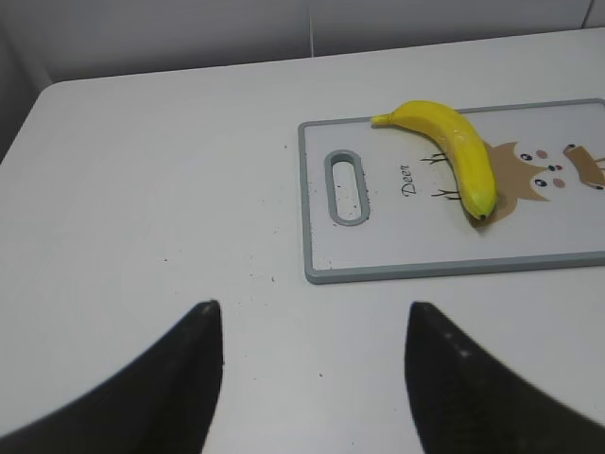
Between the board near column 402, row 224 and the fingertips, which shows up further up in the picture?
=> the board near column 402, row 224
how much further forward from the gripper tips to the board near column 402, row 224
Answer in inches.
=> about 12.2 inches
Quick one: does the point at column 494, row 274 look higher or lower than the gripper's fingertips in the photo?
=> higher
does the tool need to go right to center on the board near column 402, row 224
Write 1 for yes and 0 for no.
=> 1
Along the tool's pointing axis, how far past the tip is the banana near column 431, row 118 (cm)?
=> about 40.4 centimeters
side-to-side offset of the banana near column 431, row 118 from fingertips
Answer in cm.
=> right 13.1 centimeters
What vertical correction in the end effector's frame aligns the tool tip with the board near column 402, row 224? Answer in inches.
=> down 3.7 inches
